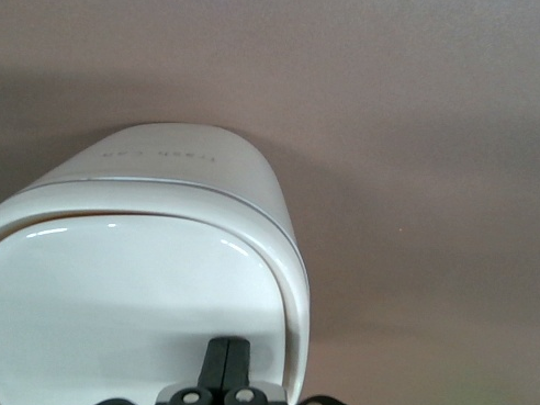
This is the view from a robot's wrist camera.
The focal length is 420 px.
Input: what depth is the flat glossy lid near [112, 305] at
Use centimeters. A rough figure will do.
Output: 14 cm.
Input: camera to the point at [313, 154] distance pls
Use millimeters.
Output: 264 mm.
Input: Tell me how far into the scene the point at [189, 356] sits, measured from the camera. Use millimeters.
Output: 146 mm.
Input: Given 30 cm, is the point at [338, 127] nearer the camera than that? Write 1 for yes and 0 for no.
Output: 1
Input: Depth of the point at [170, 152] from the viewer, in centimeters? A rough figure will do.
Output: 17 cm.
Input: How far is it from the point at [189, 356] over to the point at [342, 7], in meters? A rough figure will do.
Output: 0.19 m.
